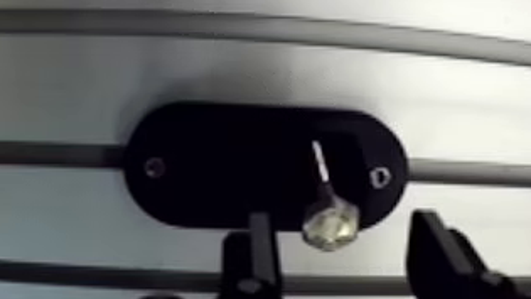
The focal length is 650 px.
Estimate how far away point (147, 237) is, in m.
0.248
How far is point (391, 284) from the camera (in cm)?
26.2
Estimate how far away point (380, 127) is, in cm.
23.2
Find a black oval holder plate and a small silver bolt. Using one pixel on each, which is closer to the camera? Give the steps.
Black oval holder plate: at (193, 168), depth ≈ 22.9 cm
Small silver bolt: at (329, 215), depth ≈ 19.3 cm
Compare the depths: 19.3 < 22.9
Closer: small silver bolt
